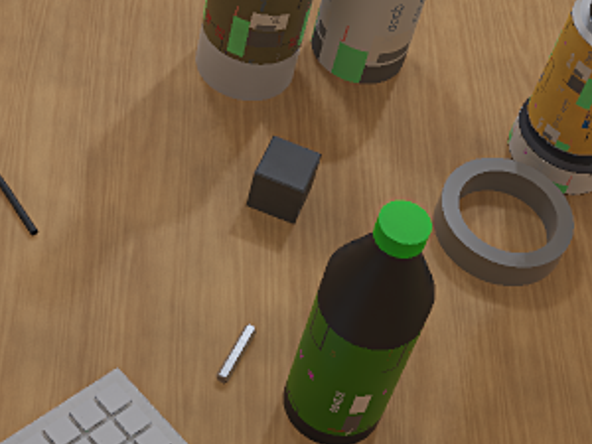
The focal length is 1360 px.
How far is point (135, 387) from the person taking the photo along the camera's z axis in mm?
857

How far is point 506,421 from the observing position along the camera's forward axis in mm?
906

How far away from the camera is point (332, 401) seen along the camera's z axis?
830mm

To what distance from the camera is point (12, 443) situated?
0.819 m

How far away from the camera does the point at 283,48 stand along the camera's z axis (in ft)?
3.290

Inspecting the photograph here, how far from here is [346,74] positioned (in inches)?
41.66

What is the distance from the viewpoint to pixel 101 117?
1003mm

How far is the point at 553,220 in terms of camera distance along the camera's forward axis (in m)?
1.001

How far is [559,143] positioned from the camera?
1010 mm
